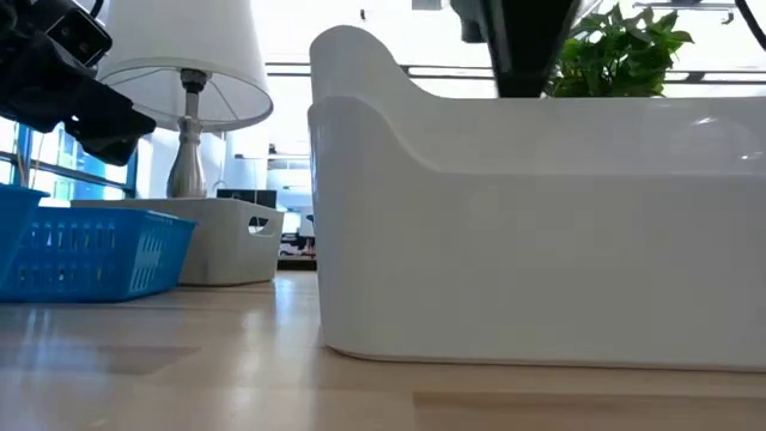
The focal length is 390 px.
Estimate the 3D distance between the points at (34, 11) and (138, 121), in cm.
12.0
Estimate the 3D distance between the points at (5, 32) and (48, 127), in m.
0.08
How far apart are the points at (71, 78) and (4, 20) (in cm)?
5.2
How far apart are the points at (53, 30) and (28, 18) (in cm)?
2.0
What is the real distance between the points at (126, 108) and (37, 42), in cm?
7.3
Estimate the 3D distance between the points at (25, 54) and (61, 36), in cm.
6.5
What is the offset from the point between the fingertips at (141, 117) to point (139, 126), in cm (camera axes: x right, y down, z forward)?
-1.0, 0.4, 1.4
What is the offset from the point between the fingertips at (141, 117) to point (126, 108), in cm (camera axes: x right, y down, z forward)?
-0.2, -0.3, -1.8
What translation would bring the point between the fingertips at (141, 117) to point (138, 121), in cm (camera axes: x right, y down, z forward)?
-1.2, 0.0, 1.5
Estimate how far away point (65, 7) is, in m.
0.33
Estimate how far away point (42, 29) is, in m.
0.33
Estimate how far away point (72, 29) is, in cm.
34.4
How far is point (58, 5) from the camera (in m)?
0.33
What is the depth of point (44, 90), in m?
0.31
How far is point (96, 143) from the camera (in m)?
0.36
